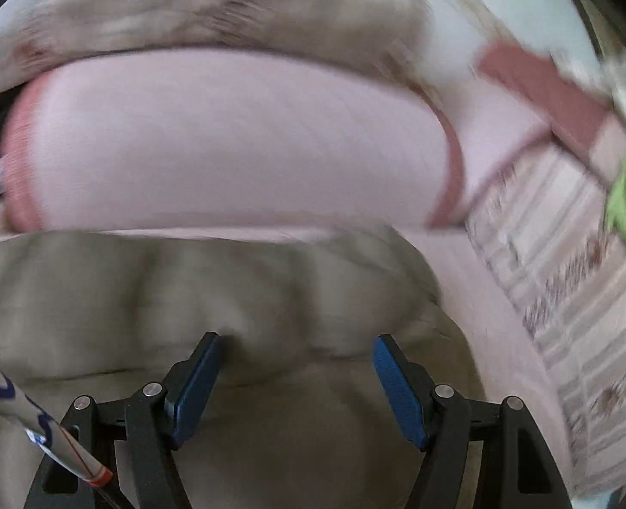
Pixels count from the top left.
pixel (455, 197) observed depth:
48.9 cm
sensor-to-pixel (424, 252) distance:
43.2 cm
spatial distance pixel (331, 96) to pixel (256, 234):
21.2 cm
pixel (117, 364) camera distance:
9.5 cm
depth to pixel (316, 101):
29.6 cm
